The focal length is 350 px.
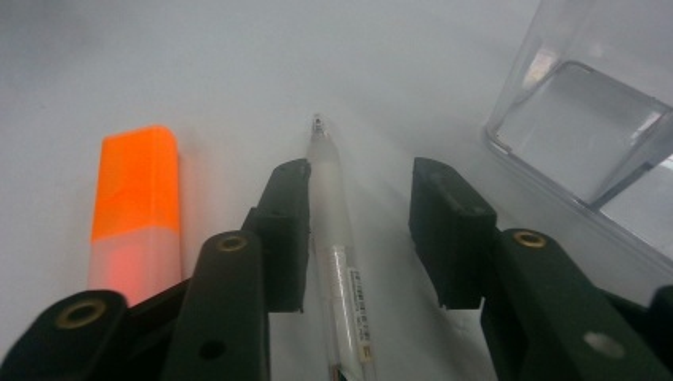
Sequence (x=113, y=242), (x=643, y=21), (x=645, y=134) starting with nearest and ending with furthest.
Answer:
(x=113, y=242) < (x=645, y=134) < (x=643, y=21)

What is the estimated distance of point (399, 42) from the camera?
0.155 metres

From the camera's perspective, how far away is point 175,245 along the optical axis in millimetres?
105

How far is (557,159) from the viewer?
0.380 ft

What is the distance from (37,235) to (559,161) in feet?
0.599

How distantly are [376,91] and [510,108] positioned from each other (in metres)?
0.051

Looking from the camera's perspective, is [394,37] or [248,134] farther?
[394,37]

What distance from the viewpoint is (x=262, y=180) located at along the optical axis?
125 mm

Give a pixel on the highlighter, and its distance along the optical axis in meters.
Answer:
(135, 210), 0.104 meters

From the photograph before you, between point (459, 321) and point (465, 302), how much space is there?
0.080ft

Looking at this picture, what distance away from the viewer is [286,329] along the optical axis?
0.100 meters

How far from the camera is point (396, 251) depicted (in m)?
0.109

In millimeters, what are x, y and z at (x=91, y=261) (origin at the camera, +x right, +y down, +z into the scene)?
(-70, 20, 98)

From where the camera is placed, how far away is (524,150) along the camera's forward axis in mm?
119

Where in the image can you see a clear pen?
(340, 245)

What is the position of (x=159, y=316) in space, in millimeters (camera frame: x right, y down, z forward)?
(-32, 23, 63)

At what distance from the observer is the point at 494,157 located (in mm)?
122

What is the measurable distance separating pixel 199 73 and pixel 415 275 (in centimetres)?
12.6

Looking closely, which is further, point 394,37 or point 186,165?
point 394,37
